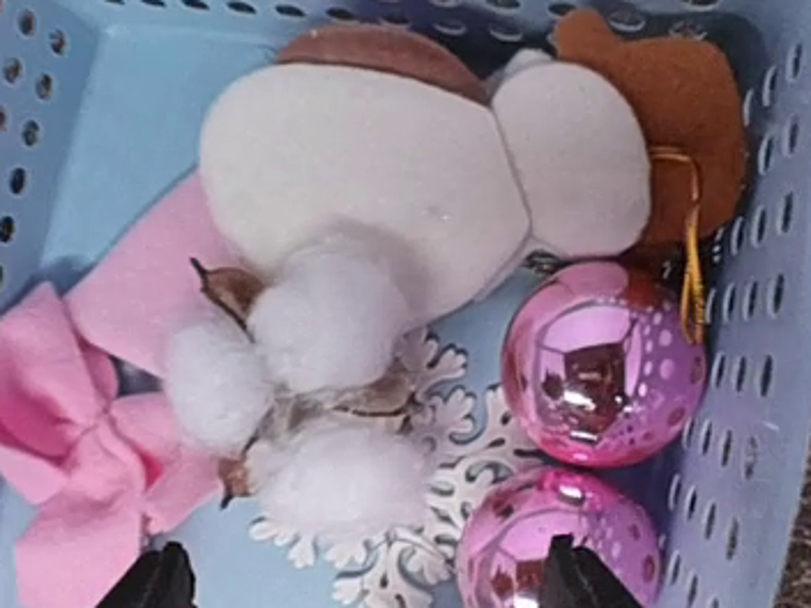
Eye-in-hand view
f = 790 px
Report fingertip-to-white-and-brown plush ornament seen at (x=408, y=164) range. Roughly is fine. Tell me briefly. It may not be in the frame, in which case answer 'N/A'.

I'd put it at 99 millimeters.

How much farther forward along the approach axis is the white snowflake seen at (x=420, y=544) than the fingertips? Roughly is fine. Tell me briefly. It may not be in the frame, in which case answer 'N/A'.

73 millimeters ahead.

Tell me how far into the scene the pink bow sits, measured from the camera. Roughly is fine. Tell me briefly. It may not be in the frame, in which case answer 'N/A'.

210 millimeters.

